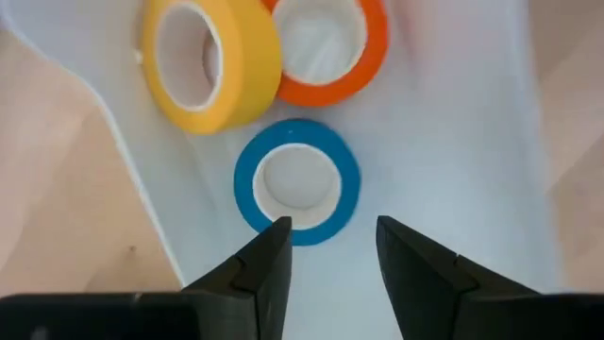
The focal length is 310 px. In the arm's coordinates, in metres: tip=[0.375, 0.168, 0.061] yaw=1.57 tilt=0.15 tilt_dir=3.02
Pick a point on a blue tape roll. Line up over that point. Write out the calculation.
Blue tape roll: at (297, 181)
Where the gripper would land: (322, 189)
Error right in the picture: about -0.013 m
Error up in the picture: about 0.004 m
Picture right, in the arm's axes = (cos(yaw), sin(yaw)) = (cos(1.57), sin(1.57)) = (0.001, 1.000)
Picture up, in the arm's axes = (-sin(yaw), cos(yaw)) = (-1.000, 0.001)
Move = error right * picture right + error up * picture up = -0.013 * (0.001, 1.000) + 0.004 * (-1.000, 0.001) = (-0.004, -0.013) m
New position = tip + move = (0.375, 0.168) + (-0.004, -0.013) = (0.371, 0.155) m
Distance to move = sqrt((-0.004)^2 + (-0.013)^2) = 0.014 m
Lined up before the move (within 0.02 m)? 0.014 < 0.02, so yes
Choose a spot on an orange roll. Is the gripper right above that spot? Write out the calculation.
Orange roll: at (325, 47)
Where the gripper would land: (322, 189)
Error right in the picture: about -0.001 m
Error up in the picture: about 0.068 m
Picture right, in the arm's axes = (cos(yaw), sin(yaw)) = (cos(1.57), sin(1.57)) = (0.001, 1.000)
Picture up, in the arm's axes = (-sin(yaw), cos(yaw)) = (-1.000, 0.001)
Move = error right * picture right + error up * picture up = -0.001 * (0.001, 1.000) + 0.068 * (-1.000, 0.001) = (-0.068, -0.001) m
New position = tip + move = (0.375, 0.168) + (-0.068, -0.001) = (0.307, 0.167) m
Distance to move = sqrt((-0.068)^2 + (-0.001)^2) = 0.068 m
Lined up (within 0.02 m)? 0.068 >= 0.02, so no
